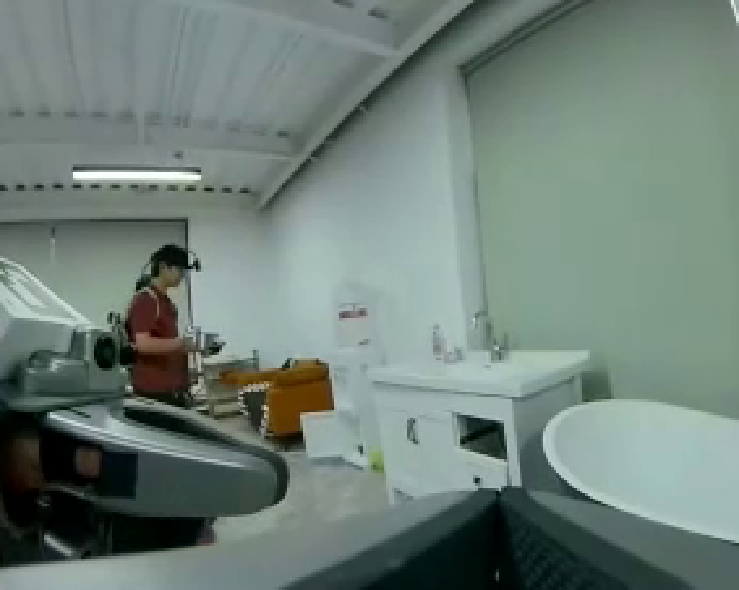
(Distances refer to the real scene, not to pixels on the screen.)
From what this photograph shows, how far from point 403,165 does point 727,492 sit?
2.468m

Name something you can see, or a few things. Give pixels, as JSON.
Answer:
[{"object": "person", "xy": [155, 330]}]

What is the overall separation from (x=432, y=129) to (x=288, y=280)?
9.398 feet

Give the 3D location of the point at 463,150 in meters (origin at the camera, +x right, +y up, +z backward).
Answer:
(0.512, 0.854, -2.200)

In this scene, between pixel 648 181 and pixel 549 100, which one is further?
pixel 549 100

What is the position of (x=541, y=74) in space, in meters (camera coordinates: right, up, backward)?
(0.803, 1.146, -1.724)

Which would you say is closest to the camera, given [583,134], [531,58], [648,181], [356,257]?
[648,181]

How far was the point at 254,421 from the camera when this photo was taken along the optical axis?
367.2 cm

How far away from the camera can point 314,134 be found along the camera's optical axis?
358.2cm

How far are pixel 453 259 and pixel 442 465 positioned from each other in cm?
110.8

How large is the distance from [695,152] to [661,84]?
1.114ft

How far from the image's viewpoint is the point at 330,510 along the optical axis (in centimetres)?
215.9

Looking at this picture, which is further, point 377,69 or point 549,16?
point 377,69

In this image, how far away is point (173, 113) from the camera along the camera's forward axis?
329.3 cm

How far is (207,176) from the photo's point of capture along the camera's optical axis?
192.34 inches

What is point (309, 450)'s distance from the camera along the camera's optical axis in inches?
117.83

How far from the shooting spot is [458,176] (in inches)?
85.48

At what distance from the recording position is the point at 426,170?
2.354 metres
